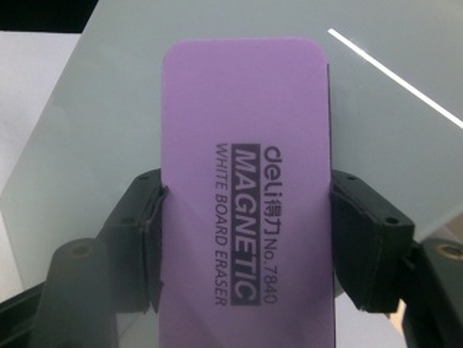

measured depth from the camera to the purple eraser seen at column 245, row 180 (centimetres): 9.1
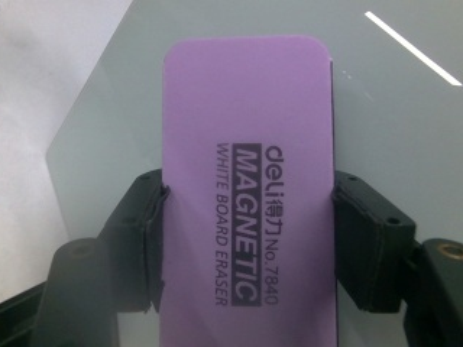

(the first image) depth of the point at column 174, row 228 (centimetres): 9.1
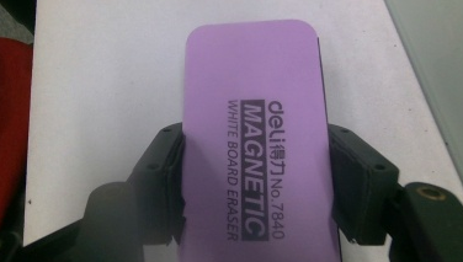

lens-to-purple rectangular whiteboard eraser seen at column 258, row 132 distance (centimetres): 8.0
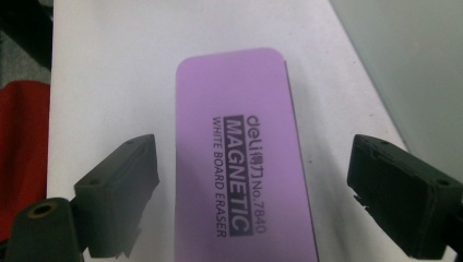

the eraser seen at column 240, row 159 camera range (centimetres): 9.2
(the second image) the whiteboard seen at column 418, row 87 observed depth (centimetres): 10.7
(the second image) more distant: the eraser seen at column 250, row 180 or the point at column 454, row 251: eraser seen at column 250, row 180
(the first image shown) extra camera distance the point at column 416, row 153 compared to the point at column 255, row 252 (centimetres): 2.6
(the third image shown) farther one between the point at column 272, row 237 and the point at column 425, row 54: point at column 425, row 54
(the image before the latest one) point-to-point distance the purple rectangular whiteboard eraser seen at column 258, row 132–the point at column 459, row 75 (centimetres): 8.9
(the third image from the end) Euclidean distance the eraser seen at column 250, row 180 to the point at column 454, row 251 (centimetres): 4.9
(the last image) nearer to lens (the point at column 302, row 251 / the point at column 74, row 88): point at column 302, row 251
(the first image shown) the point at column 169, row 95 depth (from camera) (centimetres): 9.5
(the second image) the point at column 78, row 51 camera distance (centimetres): 34.2
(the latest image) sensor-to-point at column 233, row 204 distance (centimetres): 8.7
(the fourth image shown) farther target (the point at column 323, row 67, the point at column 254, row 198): point at column 323, row 67
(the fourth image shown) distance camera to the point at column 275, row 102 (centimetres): 9.9
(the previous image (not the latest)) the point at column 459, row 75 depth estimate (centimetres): 10.6
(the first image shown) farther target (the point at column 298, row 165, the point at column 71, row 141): point at column 71, row 141
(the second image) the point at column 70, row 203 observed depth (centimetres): 21.9
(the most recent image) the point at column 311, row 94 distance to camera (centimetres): 12.8
